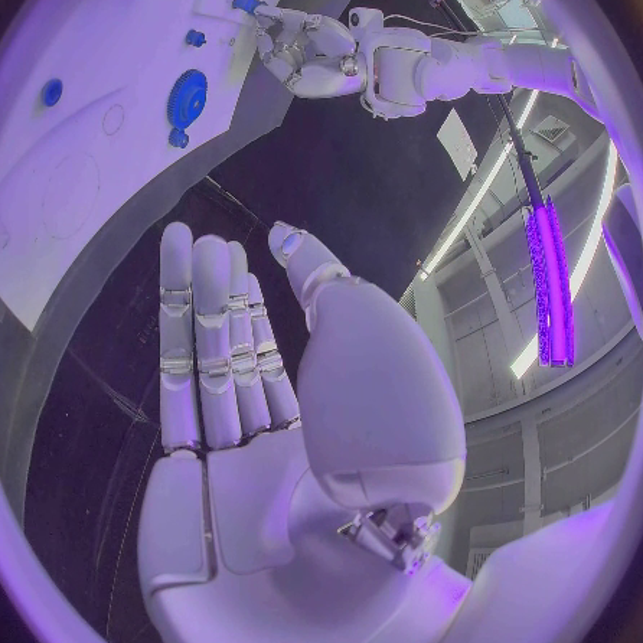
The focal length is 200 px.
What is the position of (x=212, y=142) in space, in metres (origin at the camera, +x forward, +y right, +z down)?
(0.252, -0.190, -0.257)

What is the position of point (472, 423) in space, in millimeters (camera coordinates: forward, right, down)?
(1463, 1453, 787)

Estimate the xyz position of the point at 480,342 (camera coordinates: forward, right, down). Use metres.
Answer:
(2.145, 2.172, 0.245)

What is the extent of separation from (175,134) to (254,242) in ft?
2.254

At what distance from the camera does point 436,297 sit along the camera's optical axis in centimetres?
247.1

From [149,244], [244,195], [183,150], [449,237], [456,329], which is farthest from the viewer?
[456,329]

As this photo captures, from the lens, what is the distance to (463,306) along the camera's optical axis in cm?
237.0

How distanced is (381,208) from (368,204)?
0.077m

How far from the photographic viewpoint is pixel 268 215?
2.859ft

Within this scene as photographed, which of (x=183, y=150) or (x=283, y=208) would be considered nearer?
(x=183, y=150)

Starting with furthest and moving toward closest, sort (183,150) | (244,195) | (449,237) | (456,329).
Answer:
(456,329), (449,237), (244,195), (183,150)

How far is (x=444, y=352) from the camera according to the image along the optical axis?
2107 millimetres

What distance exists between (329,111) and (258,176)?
0.417m

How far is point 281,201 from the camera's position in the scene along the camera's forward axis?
2.802ft

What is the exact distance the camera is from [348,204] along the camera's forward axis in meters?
0.910

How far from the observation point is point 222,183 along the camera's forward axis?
0.747 metres

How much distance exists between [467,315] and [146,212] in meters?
3.199

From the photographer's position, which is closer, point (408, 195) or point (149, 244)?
point (149, 244)

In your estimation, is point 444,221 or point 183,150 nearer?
point 183,150

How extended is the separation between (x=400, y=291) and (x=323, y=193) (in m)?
0.666

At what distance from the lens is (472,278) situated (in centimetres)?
233.5

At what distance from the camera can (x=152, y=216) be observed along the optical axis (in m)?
0.201

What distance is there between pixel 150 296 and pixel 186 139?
62.5cm
